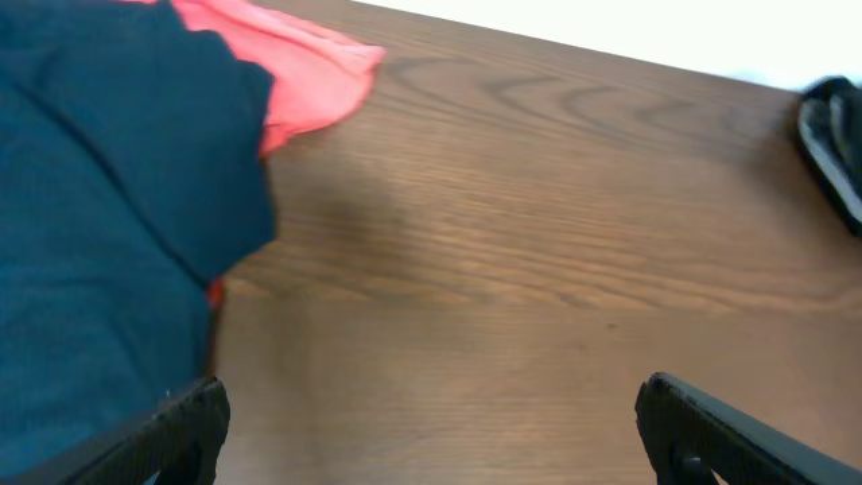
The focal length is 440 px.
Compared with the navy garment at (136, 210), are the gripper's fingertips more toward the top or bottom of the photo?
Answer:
Bottom.
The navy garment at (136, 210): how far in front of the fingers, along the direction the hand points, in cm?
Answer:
17.5 centimeters.
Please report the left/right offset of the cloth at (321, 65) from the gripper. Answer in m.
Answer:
0.111 meters left.
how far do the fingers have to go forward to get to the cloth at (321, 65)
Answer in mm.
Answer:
385 millimeters.
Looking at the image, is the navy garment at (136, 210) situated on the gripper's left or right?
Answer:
Left.
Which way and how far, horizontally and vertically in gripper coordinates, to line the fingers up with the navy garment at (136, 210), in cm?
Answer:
18.1 centimeters left, 2.6 centimeters down.
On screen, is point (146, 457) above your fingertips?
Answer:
No.
